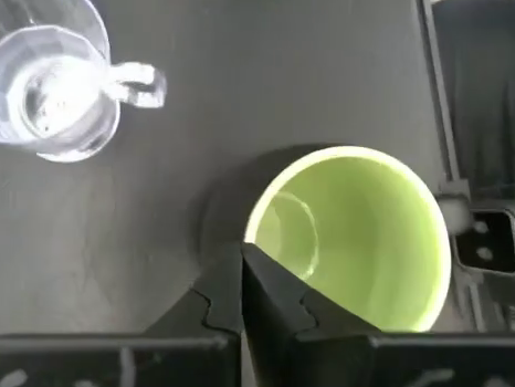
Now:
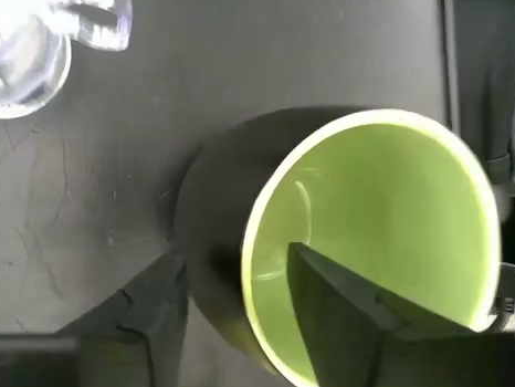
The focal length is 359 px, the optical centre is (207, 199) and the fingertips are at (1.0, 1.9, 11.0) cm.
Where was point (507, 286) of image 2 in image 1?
[506, 297]
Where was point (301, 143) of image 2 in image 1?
[281, 173]
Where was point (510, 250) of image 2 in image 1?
[502, 263]
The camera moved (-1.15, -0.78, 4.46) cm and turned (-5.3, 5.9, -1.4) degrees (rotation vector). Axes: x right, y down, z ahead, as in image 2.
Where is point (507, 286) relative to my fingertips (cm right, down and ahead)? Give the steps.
In image 1: (506, 297)
Lens distortion: small
Without the rotation = (506, 297) rotated by (5.3, -5.9, 1.4) degrees = (441, 262)
Shift in x = 441 - 507 = -66 px
Pixels from centre = 441 - 207 = 234 px
Depth = (focal length · move right - pixels from centre · move ahead) / shift = (359 · (-1.15) - 234 · 4.46) / (-66) = (-412.85 - 1043.64) / (-66) = -1456.49 / (-66) = 22.1 cm
Right of the camera ≈ 18.8 cm
Down from the camera ≈ 5.4 cm
Offset = (right, down, depth) - fingertips = (18.8, 5.4, 22.1) - (1.0, 1.9, 11.0) = (17.8, 3.5, 11.1) cm
Would the fingertips close on that exact spot? no
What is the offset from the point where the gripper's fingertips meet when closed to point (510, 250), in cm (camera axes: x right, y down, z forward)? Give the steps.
In image 1: (502, 263)
Lens distortion: small
Without the rotation = (502, 263) rotated by (5.3, -5.9, 1.4) degrees = (441, 232)
Shift in x = 441 - 510 = -69 px
Pixels from centre = 441 - 207 = 234 px
Depth = (focal length · move right - pixels from centre · move ahead) / shift = (359 · (-1.15) - 234 · 4.46) / (-69) = (-412.85 - 1043.64) / (-69) = -1456.49 / (-69) = 21.1 cm
Right of the camera ≈ 18.1 cm
Down from the camera ≈ 3.0 cm
Offset = (right, down, depth) - fingertips = (18.1, 3.0, 21.1) - (1.0, 1.9, 11.0) = (17.1, 1.1, 10.1) cm
Would the fingertips close on that exact spot? no
